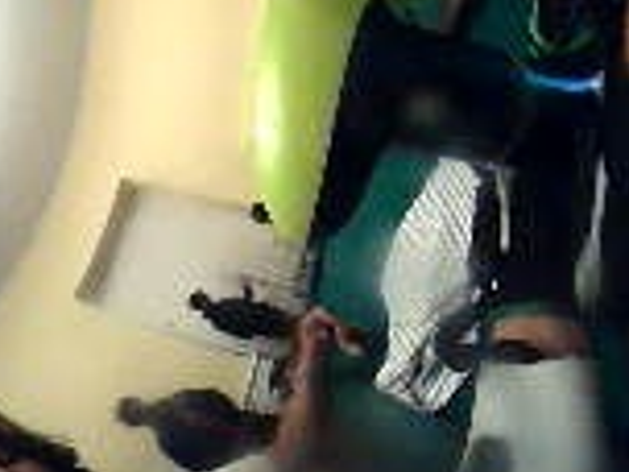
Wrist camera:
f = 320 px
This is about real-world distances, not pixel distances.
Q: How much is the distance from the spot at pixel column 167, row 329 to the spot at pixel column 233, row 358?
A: around 2.4ft
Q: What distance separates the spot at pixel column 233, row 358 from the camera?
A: around 10.5ft
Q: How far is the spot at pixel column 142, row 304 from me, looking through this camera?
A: around 10.5ft
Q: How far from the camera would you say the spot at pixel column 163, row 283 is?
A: around 10.8ft
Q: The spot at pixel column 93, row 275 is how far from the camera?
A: around 10.1ft
